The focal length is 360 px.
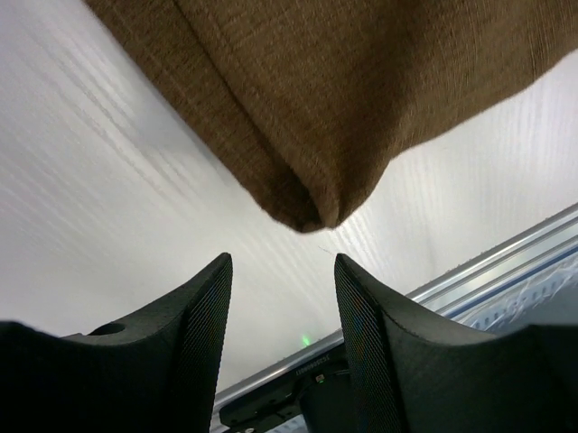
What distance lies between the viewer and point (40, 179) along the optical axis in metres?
0.150

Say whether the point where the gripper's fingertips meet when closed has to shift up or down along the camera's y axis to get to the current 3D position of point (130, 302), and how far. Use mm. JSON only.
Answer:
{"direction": "down", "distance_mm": 32}

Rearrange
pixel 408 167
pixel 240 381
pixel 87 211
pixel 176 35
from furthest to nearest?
pixel 240 381
pixel 408 167
pixel 87 211
pixel 176 35

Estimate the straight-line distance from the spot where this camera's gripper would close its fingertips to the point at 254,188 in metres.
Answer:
0.043

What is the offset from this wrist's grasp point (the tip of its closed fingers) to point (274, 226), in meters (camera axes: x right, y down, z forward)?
(-0.006, -0.013, 0.057)

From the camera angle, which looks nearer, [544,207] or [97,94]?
[97,94]

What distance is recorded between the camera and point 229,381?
0.295 metres

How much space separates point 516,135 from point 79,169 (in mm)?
246

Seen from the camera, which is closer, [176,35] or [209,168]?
[176,35]

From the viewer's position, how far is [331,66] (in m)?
0.150

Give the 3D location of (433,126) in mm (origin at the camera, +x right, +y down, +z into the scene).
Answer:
(74, -47, 181)

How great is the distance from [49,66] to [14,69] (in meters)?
0.011

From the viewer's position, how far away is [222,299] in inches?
4.76

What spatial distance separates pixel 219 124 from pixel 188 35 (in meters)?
0.036

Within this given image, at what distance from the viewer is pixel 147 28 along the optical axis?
0.412 ft

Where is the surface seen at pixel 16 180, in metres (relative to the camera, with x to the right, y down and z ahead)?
(-0.115, -0.016, 0.148)

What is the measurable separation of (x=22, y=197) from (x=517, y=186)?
29.8 centimetres

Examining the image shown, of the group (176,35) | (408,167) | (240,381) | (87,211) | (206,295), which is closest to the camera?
(206,295)

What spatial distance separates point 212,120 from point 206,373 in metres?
0.099

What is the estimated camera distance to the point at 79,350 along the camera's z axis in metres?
0.043

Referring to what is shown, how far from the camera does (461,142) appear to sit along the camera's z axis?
211mm

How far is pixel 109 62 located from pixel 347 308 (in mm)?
125

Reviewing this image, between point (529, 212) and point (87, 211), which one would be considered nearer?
point (87, 211)

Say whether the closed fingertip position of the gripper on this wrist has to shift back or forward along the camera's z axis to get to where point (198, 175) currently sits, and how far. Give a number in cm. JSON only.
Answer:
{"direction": "forward", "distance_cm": 2.2}

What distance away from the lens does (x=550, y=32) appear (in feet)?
0.532

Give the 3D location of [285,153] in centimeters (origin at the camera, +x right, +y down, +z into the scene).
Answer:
(-0.2, -3.0, 16.4)

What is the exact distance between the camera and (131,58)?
5.16 inches
